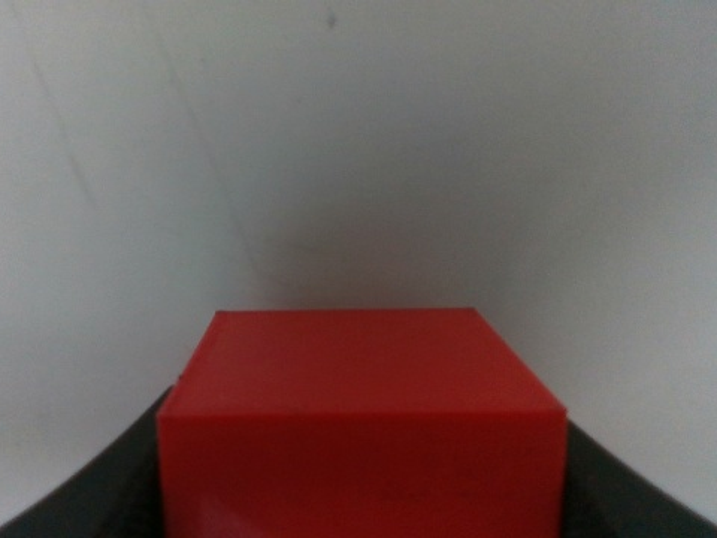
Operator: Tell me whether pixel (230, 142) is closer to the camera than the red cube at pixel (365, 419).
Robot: nope
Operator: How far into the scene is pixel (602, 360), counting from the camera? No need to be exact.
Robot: 144 mm
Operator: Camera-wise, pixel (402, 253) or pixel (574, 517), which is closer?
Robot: pixel (574, 517)
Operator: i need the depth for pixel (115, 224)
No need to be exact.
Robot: 129 mm
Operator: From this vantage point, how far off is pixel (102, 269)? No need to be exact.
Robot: 131 mm
